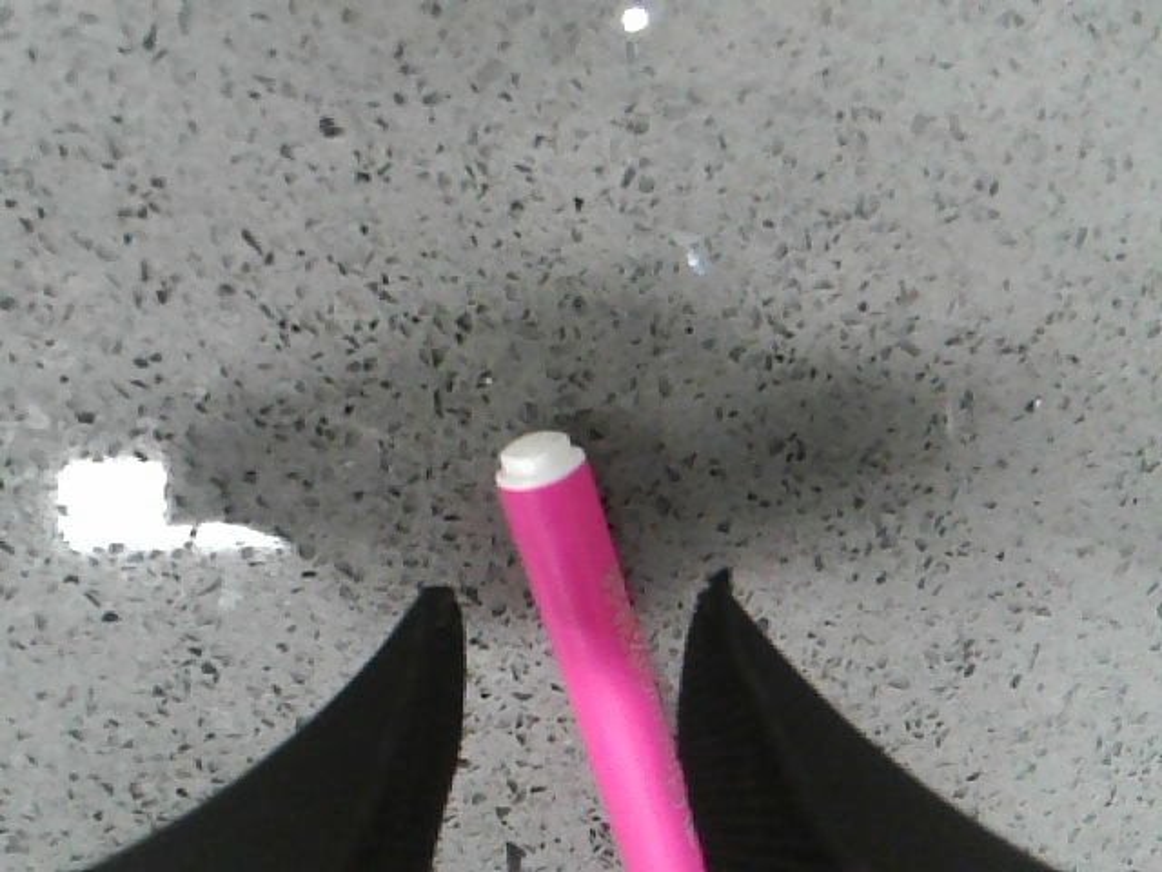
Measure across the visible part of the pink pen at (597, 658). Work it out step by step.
Real size ≈ 1.5 cm
Opposite edges: (564, 669), (645, 643)
Size in pixels = √((645 - 564)² + (669 - 643)²) = 85 px
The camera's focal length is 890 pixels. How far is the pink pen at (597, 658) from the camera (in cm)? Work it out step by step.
Depth = focal length × real size / size in pixels = 890 × 1.5 / 85 = 15.7 cm
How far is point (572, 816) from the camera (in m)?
0.168
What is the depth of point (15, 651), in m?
0.147
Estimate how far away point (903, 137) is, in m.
0.157
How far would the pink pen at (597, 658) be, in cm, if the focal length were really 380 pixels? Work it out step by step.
Depth = focal length × real size / size in pixels = 380 × 1.5 / 85 = 6.7 cm
